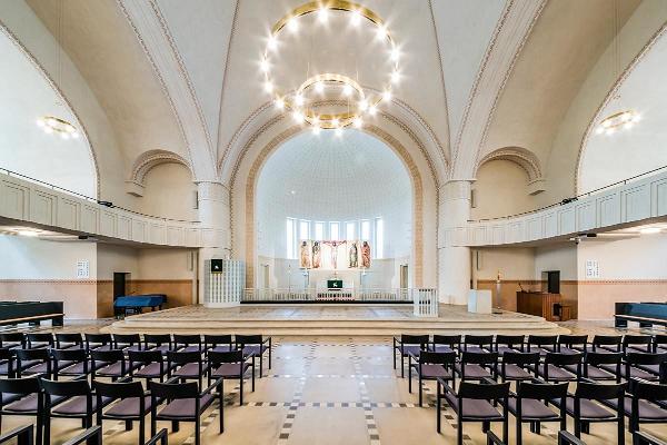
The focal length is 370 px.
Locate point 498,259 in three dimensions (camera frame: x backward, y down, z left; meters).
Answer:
(-16.47, 1.66, -7.36)

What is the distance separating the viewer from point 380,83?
50.1 feet

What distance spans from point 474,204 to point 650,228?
21.5 feet

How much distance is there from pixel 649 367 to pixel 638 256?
33.1ft

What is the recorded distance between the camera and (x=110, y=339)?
6.33 metres

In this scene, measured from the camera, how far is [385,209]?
2089 cm

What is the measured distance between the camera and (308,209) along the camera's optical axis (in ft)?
70.6

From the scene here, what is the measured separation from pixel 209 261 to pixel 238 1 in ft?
31.0

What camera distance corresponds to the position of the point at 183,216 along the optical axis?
16859mm

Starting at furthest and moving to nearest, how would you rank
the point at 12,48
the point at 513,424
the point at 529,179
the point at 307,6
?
the point at 529,179
the point at 12,48
the point at 307,6
the point at 513,424

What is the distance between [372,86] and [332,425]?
13.7 metres

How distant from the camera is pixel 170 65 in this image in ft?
41.6

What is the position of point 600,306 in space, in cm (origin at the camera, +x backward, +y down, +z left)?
(-1355, 308, -981)

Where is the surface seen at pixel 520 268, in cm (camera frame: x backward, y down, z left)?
(-1645, 205, -834)

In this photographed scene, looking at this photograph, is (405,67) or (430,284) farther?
(430,284)

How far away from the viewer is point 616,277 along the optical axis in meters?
13.6

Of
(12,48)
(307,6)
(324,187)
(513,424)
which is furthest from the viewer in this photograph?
(324,187)

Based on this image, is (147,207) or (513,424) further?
(147,207)

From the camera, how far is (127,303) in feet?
45.6

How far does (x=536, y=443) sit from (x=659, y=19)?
12.1 meters

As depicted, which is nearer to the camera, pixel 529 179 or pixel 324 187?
pixel 529 179

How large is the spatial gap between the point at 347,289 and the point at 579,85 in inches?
481

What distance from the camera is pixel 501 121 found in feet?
47.6
